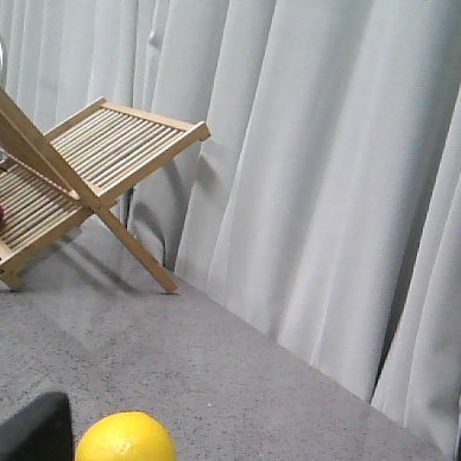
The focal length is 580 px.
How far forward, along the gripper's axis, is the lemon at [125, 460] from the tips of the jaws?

Approx. 7.5 inches

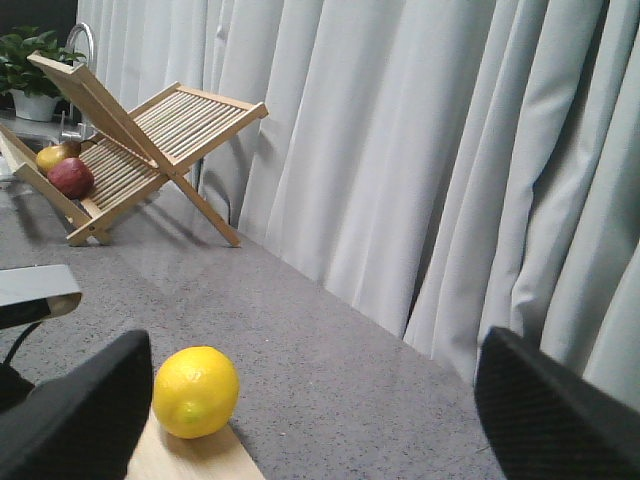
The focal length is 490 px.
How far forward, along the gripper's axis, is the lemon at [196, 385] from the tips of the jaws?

Approx. 7.6 inches

